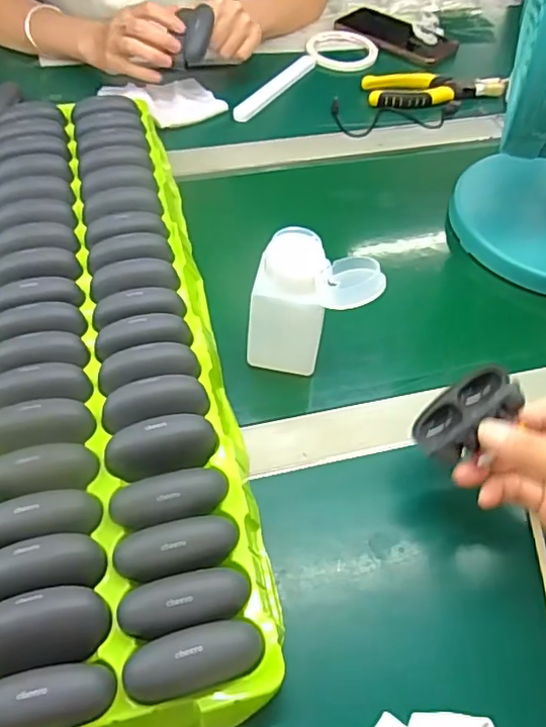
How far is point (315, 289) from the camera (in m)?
0.386
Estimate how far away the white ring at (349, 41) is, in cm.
76.8
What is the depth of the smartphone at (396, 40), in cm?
79.9
